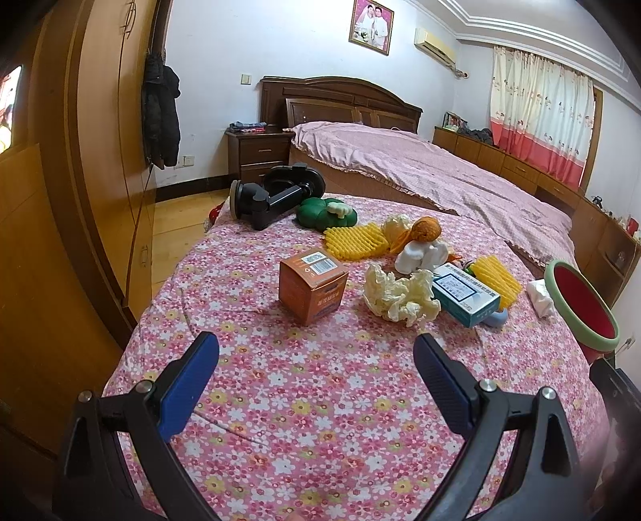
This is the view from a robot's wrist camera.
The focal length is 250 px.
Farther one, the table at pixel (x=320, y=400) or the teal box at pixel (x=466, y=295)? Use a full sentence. Given the table and the teal box at pixel (x=466, y=295), the farther one from the lens is the teal box.
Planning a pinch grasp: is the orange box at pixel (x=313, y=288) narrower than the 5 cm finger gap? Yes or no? No.
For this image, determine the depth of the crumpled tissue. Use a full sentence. Along the camera's viewing axis, the crumpled tissue is 22 cm out.
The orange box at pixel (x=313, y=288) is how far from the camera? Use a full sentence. From the look of it, the orange box at pixel (x=313, y=288) is 19 cm from the camera.
